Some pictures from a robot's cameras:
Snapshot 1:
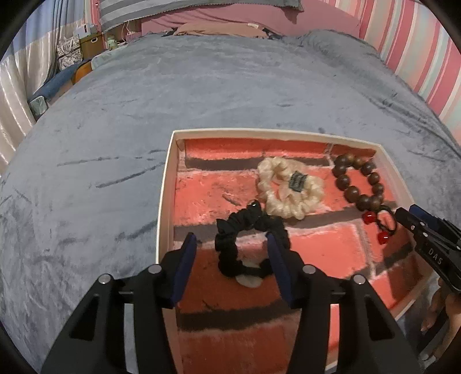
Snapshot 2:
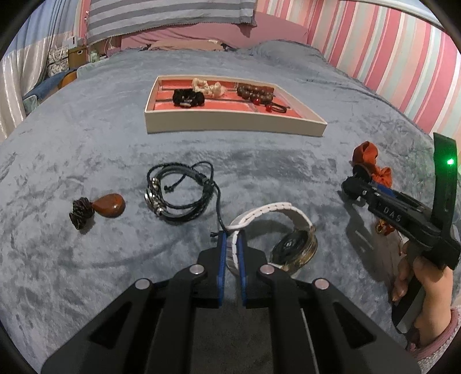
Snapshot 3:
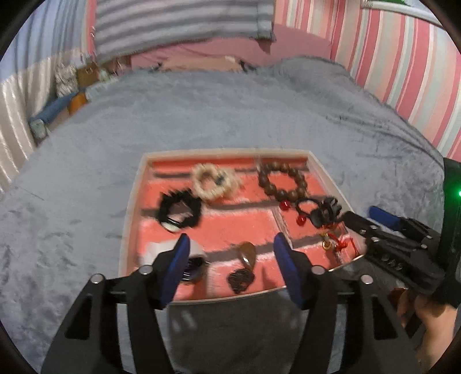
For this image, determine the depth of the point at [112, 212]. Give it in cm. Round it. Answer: 23
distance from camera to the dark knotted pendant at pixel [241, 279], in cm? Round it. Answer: 17
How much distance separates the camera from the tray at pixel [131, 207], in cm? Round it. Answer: 21
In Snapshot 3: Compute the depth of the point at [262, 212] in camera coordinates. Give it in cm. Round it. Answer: 26
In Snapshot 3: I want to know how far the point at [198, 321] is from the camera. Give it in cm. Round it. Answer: 15
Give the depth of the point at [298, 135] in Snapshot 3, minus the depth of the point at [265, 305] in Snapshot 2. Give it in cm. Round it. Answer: 40
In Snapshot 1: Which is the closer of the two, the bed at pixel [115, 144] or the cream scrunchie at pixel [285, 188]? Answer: cream scrunchie
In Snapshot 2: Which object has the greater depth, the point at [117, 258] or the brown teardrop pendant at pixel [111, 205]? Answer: brown teardrop pendant at pixel [111, 205]
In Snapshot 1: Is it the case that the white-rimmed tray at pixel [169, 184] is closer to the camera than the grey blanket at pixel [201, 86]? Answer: Yes.
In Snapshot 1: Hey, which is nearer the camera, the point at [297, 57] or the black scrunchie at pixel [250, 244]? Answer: black scrunchie at pixel [250, 244]
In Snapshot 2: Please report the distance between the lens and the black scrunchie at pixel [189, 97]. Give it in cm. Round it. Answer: 31
